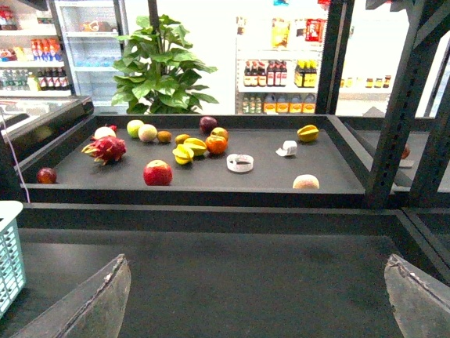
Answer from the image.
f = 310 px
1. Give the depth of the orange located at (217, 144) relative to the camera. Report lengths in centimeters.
123.1
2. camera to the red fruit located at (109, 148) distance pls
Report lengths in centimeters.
116.3
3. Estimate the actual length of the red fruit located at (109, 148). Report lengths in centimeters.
13.2
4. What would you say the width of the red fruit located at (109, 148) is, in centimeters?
9.2
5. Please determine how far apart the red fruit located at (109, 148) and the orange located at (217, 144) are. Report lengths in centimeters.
40.9
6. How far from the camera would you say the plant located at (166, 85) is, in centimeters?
214.9
